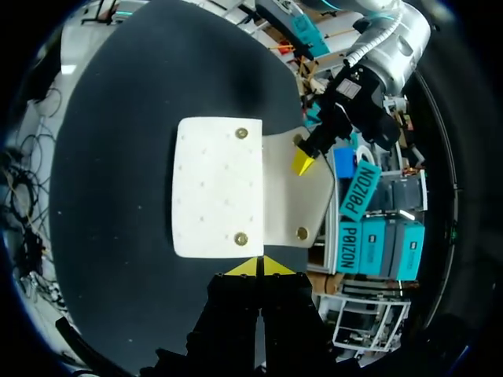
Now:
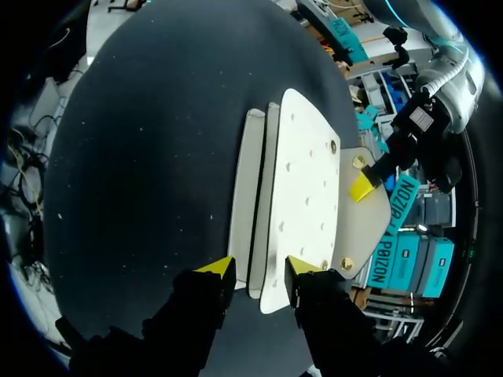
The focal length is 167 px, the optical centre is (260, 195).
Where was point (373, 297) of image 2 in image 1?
[354, 283]
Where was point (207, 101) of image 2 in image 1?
[135, 133]
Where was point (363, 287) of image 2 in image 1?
[332, 273]
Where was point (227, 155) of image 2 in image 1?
[148, 167]
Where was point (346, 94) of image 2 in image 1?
[291, 91]
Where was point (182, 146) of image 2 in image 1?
[121, 166]
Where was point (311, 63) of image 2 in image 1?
[242, 70]
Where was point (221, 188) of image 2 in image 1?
[144, 188]
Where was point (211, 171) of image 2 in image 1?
[138, 179]
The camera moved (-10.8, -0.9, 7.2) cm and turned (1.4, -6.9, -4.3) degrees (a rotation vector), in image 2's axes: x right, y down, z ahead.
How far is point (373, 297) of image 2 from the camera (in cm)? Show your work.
Match in image 1: (354, 283)
Lens distortion: too large to triangulate
Depth by eye ≈ 186.8 cm
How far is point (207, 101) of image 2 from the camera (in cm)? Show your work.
Match in image 1: (135, 133)
Lens distortion: too large to triangulate
Depth by eye ≈ 14.1 cm
